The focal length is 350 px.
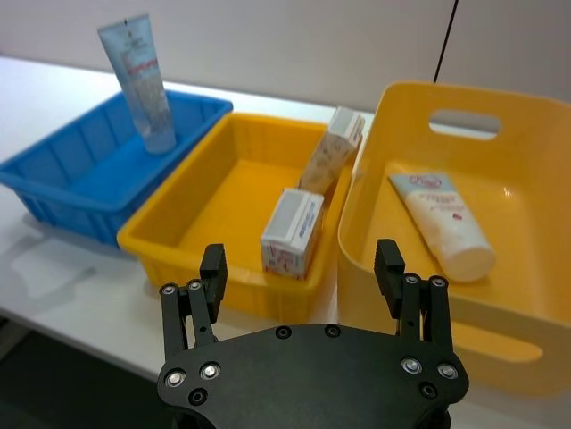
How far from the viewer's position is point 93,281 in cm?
35.3

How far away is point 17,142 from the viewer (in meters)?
0.524

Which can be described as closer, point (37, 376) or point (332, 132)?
point (332, 132)

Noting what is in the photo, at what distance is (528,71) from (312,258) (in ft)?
1.331

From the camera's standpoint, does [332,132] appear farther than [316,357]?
Yes

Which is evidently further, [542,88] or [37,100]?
[37,100]

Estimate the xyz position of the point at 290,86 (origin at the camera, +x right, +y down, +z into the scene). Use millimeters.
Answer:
(5, -213, 586)

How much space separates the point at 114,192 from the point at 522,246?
47.7 cm

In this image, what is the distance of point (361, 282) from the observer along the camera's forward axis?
223mm

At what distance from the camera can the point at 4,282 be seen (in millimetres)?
352

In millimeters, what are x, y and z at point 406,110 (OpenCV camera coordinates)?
(138, -119, 404)

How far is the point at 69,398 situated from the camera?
0.883 metres

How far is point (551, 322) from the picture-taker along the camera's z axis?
0.182 metres

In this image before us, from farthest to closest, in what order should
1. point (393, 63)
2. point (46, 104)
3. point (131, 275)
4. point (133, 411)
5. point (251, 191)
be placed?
point (133, 411), point (46, 104), point (393, 63), point (251, 191), point (131, 275)

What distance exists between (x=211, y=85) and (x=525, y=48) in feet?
1.584

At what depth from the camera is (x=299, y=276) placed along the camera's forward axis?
25.9cm

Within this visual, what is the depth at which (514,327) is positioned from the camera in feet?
0.643

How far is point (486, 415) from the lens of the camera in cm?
26.0

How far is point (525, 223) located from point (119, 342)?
16.98 inches

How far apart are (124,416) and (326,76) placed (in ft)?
3.003

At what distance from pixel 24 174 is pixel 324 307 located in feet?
1.202

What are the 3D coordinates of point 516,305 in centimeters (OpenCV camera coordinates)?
(21.2, 8.5, 32.1)

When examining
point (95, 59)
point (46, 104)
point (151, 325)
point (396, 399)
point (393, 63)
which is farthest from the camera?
point (95, 59)
